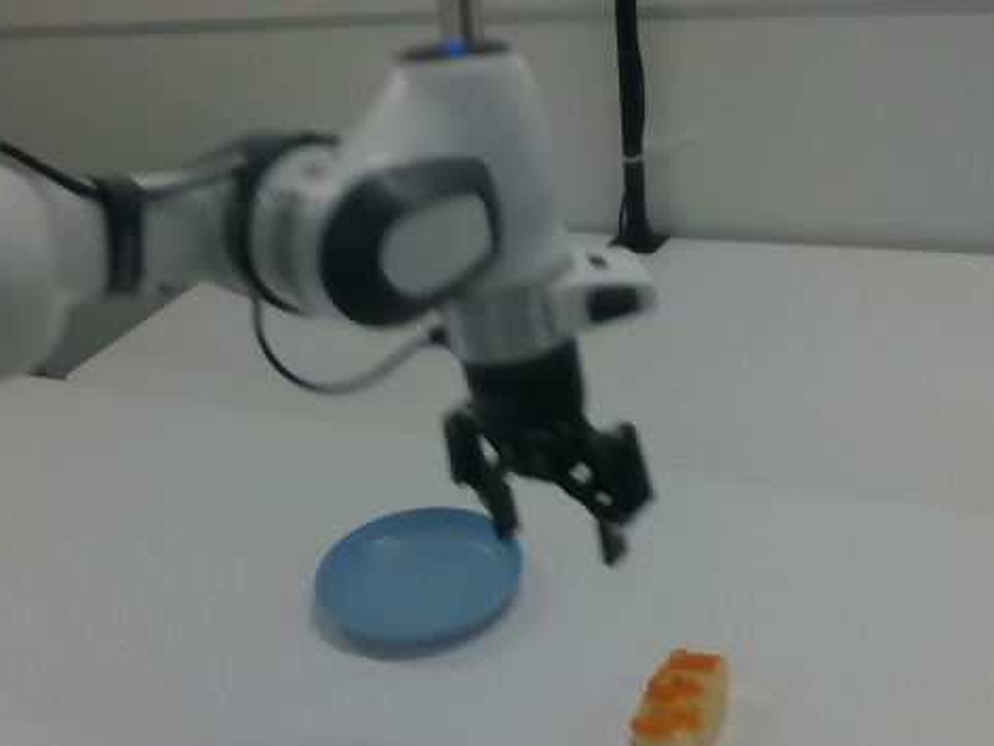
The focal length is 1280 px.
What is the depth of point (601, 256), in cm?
78.0
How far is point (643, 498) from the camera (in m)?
0.81
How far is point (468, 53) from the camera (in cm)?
67.6
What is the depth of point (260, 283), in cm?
72.3
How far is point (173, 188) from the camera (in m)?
0.71
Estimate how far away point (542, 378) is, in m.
0.78
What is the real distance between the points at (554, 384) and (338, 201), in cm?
19.5
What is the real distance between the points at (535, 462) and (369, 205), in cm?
23.3
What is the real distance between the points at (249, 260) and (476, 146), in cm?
14.0
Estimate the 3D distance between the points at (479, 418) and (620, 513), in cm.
10.8
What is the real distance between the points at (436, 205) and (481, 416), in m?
0.17
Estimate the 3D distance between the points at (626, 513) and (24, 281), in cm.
40.5
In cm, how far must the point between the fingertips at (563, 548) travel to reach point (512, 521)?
4.5
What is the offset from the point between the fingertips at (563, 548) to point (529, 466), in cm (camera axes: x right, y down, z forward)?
-2.6, -5.6, -4.3
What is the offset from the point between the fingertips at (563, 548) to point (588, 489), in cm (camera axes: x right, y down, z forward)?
1.1, -4.0, -6.5
